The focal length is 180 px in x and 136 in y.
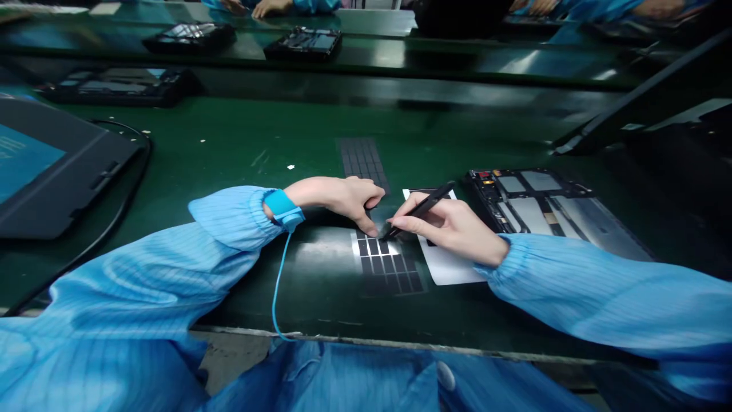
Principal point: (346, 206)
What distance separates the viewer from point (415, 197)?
0.180 meters

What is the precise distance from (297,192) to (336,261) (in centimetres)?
11.8

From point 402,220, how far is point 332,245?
9.5cm

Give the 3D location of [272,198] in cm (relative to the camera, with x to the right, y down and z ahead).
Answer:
(-6.5, -0.9, 15.6)

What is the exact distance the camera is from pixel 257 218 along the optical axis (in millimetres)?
144

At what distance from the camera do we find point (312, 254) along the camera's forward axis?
213mm

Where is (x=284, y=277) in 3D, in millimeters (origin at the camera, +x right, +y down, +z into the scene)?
(-69, 105, 199)

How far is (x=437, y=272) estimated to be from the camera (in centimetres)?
20.0

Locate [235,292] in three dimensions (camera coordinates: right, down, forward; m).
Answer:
(-0.119, 0.122, 0.189)

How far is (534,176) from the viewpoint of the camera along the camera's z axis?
25.0 centimetres

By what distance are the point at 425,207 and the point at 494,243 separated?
67 mm

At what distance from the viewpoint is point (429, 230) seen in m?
0.164

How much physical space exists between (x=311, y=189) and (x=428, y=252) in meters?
0.169

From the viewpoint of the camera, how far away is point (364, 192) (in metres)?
0.193

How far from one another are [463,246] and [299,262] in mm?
171

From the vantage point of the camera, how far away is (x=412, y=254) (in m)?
0.212

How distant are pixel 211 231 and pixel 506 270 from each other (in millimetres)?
239

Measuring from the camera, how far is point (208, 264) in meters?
0.135
